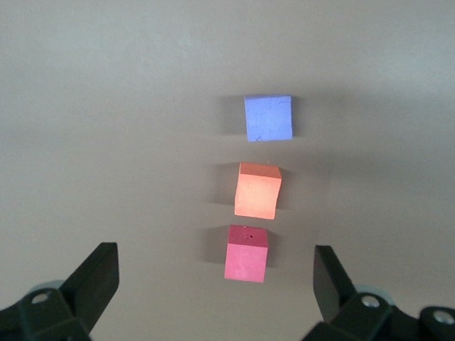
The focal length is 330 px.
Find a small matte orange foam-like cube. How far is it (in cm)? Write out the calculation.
Pixel: (258, 186)
Edge pixels: (254, 216), (261, 165)
Size in pixels = √((261 - 254)² + (216 - 165)²) = 51 px
True size ≈ 7.8 cm
Distance = focal length · true size / size in pixels = 330 · 7.8 / 51 = 50.5 cm
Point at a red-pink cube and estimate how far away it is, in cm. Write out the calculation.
Pixel: (247, 246)
Edge pixels: (243, 280), (249, 227)
Size in pixels = √((249 - 243)² + (280 - 227)²) = 53 px
True size ≈ 8.1 cm
Distance = focal length · true size / size in pixels = 330 · 8.1 / 53 = 50.4 cm
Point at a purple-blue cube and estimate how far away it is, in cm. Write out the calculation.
Pixel: (267, 111)
Edge pixels: (246, 119), (291, 117)
Size in pixels = √((291 - 246)² + (119 - 117)²) = 45 px
True size ≈ 6.0 cm
Distance = focal length · true size / size in pixels = 330 · 6.0 / 45 = 44.0 cm
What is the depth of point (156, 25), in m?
0.486
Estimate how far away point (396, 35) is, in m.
0.481
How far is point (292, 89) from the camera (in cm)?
50.0
